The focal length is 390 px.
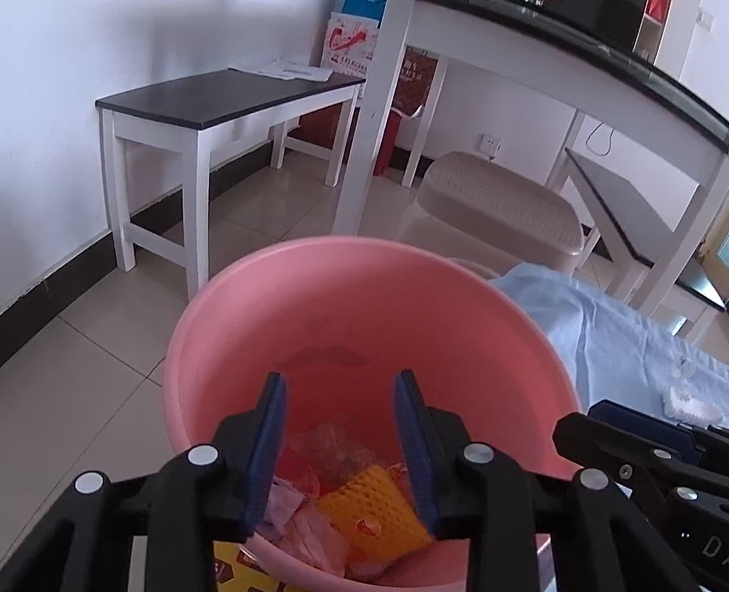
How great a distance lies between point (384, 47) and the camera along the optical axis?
501mm

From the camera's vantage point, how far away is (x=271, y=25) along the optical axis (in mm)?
1091

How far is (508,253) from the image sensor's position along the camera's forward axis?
0.513 meters

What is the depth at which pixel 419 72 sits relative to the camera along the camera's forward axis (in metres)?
1.402

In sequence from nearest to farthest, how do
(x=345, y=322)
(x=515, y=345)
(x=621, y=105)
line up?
1. (x=515, y=345)
2. (x=345, y=322)
3. (x=621, y=105)

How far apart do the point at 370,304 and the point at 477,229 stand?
0.938 ft

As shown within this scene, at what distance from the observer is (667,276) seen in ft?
1.844

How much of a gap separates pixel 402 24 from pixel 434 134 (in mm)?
1296

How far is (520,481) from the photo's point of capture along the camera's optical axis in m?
0.070

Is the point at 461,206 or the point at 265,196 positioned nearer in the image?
the point at 461,206

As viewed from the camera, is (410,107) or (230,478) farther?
(410,107)

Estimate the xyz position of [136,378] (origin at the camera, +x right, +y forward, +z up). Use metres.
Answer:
(-0.457, 0.680, -0.171)

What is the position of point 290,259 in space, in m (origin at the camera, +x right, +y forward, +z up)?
(-0.047, 0.244, 0.023)

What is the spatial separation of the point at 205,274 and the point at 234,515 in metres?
0.829

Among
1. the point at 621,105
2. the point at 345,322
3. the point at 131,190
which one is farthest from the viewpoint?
the point at 131,190

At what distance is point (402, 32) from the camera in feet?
1.576

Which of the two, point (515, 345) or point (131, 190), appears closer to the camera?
point (515, 345)

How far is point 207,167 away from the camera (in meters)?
0.666

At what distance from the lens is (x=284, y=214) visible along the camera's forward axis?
52.17 inches

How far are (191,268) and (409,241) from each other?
49.5 centimetres

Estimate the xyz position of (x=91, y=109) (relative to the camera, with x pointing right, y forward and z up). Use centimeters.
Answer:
(-57.7, 60.7, 39.5)

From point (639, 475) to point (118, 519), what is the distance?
0.145 meters

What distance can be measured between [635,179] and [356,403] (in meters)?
1.832
